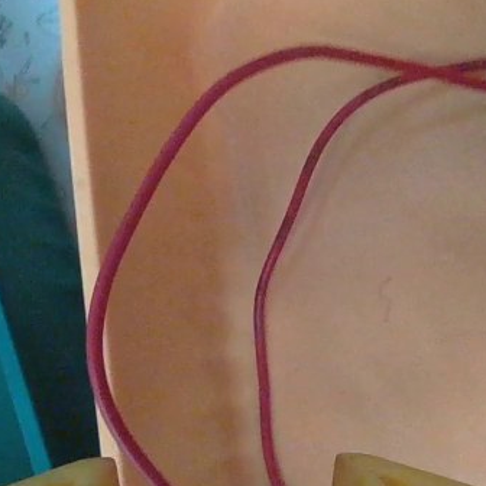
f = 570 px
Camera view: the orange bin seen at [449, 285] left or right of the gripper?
Right
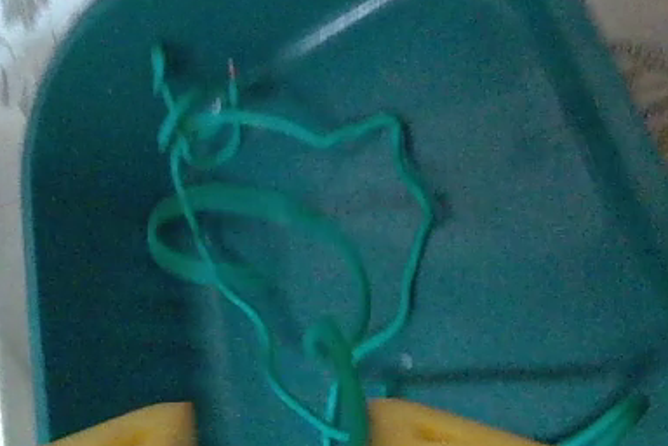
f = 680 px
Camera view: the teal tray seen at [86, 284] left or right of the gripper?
Left
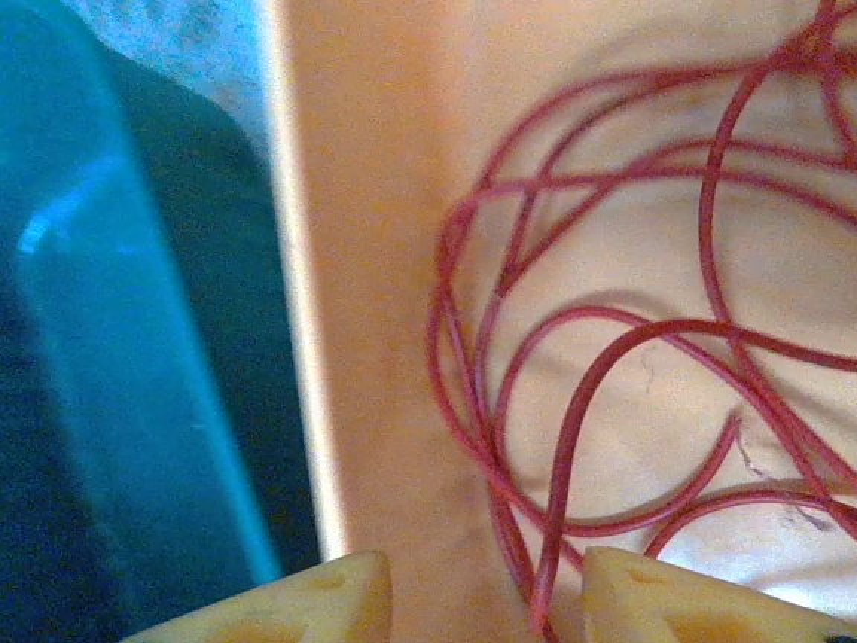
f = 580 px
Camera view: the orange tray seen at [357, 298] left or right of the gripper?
Left
